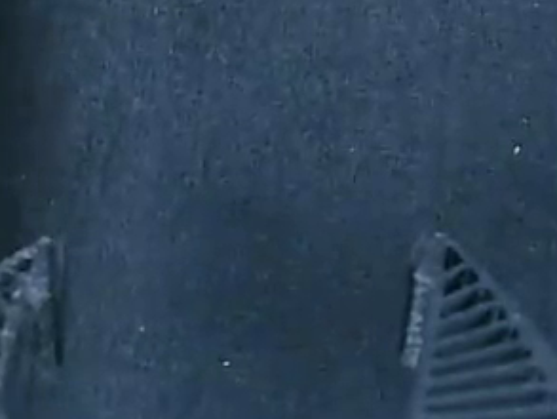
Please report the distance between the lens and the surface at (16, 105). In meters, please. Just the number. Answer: 0.172
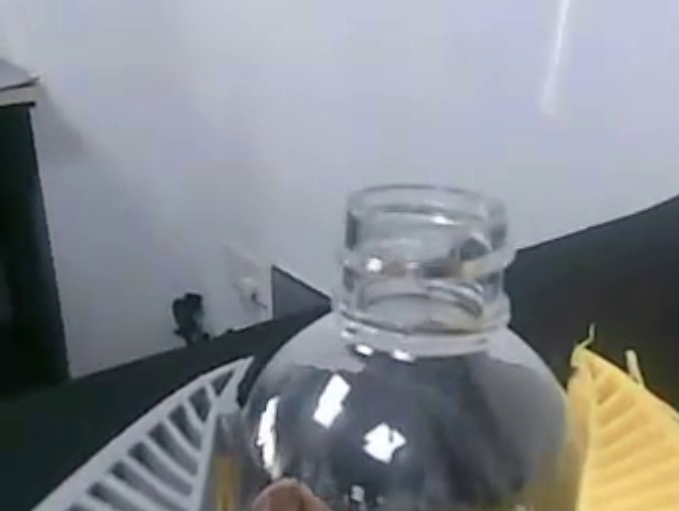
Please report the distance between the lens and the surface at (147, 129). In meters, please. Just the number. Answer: 1.692
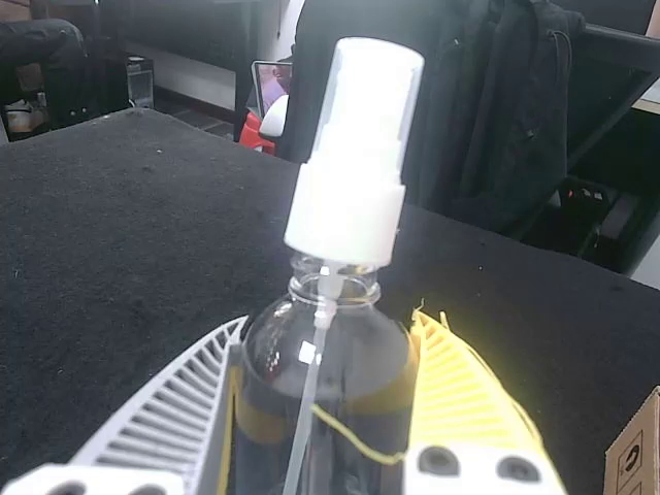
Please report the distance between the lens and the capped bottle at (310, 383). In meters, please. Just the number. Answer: 0.097
